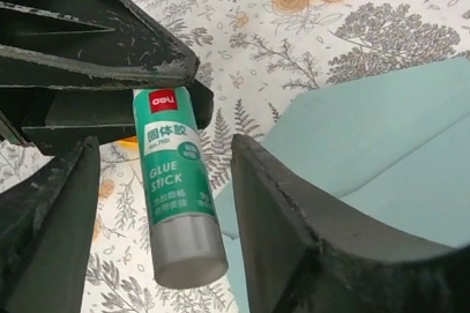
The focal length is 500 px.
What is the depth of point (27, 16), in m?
0.181
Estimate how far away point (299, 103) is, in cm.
40.0
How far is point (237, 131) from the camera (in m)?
0.420
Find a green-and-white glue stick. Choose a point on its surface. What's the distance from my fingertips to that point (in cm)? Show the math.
Where the fingertips would meet: at (163, 148), depth: about 14.9 cm
Green-and-white glue stick: at (187, 241), depth: about 12.3 cm
Ahead = object depth - fingertip depth = 12.3 - 14.9 = -2.6 cm
Right of the fingertips: about 0.6 cm
Down from the fingertips: about 2.0 cm
Distance = sqrt(ahead^2 + right^2 + down^2) = sqrt((-2.6)^2 + 0.6^2 + 2.0^2) = 3.3 cm
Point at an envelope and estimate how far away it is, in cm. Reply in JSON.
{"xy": [408, 139], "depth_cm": 34.0}
